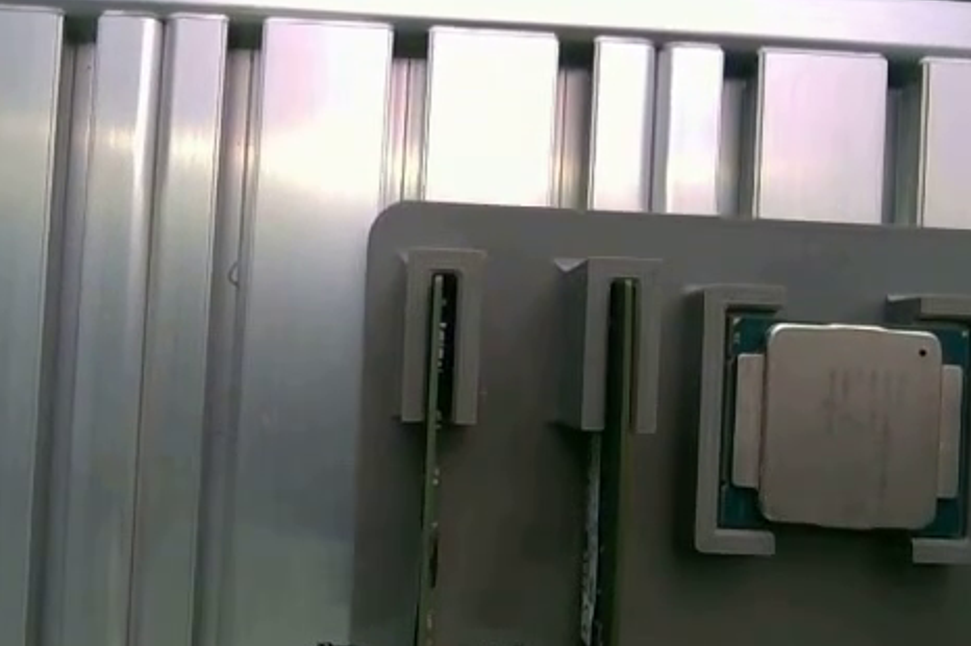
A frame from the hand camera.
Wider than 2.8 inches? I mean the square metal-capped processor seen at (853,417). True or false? false
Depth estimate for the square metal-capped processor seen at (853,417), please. 0.173 metres
